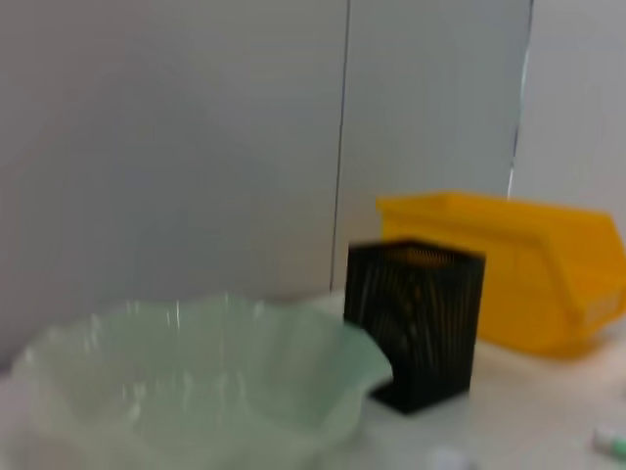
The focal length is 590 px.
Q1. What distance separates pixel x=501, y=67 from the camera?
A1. About 0.835 meters

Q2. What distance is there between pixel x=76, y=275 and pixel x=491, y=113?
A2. About 0.611 meters

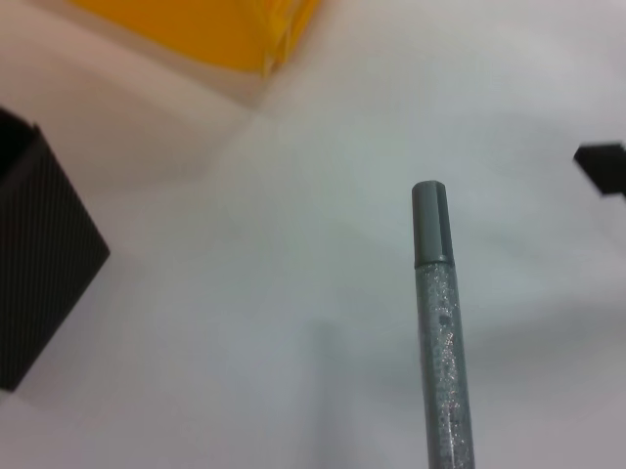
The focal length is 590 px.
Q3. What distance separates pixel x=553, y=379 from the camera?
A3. About 0.269 meters

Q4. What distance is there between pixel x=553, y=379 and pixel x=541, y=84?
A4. About 0.162 meters

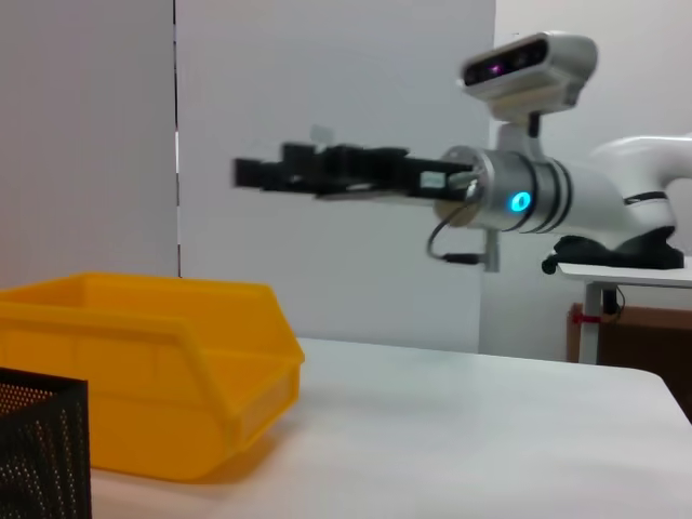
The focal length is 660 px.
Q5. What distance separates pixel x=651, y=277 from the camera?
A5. About 1.662 meters

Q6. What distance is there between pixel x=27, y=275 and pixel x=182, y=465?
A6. About 0.304 meters

